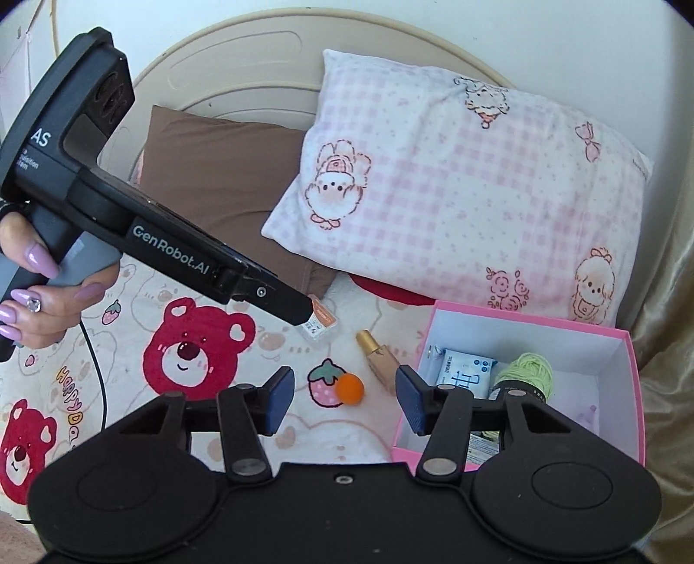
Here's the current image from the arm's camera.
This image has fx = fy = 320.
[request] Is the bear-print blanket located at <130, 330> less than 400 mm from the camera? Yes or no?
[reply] No.
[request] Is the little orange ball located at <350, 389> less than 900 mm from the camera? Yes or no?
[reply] Yes.
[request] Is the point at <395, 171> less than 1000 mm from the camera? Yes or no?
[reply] Yes.
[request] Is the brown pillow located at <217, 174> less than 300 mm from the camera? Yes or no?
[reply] No.
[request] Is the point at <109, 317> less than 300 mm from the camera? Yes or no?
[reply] No.
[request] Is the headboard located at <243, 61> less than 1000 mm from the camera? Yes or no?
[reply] Yes.
